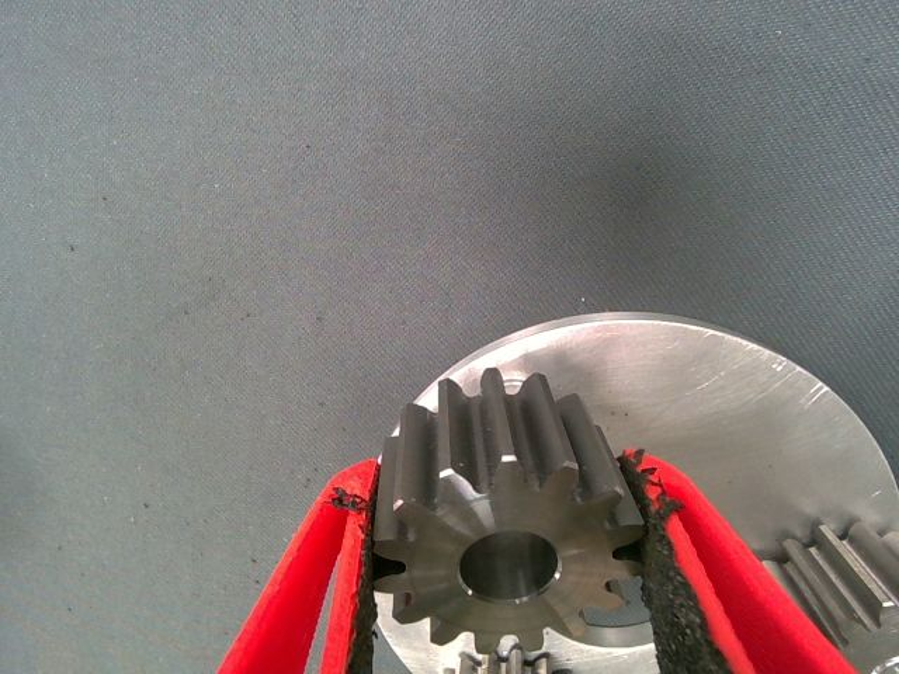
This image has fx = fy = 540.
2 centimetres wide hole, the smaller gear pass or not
no
